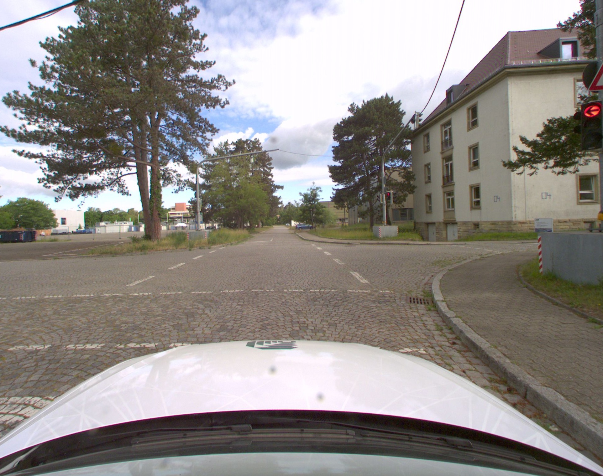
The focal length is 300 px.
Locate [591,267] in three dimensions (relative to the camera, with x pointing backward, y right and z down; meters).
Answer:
(-6.01, 5.03, 0.49)

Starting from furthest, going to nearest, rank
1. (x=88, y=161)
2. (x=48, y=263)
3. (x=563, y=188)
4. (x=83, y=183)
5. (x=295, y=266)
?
(x=563, y=188) > (x=83, y=183) > (x=88, y=161) > (x=48, y=263) > (x=295, y=266)

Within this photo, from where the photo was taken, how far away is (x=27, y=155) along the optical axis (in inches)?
596

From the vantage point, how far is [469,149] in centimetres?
2889

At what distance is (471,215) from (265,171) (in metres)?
43.8

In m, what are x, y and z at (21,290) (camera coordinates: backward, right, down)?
(-7.24, -7.38, 1.38)

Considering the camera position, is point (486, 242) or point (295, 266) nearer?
point (295, 266)

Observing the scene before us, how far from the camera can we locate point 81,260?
45.6 ft

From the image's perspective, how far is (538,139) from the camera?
11828 millimetres

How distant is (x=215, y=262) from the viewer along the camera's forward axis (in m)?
11.7

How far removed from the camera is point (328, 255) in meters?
13.3

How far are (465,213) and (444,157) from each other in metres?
6.64

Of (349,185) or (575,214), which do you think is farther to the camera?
(349,185)

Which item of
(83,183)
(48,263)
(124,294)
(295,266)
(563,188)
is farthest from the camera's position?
(563,188)

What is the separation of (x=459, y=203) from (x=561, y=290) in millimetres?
27464

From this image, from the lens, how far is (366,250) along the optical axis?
15294mm

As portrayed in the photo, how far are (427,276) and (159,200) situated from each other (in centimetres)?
1945

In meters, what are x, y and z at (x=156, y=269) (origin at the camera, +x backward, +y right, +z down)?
(-10.27, -5.18, 1.11)

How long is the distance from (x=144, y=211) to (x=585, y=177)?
1299 inches

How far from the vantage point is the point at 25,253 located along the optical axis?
1848 cm

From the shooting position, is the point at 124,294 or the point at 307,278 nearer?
the point at 124,294

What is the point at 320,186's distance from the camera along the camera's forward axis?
49519 mm

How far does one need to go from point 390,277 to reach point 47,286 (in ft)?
30.7
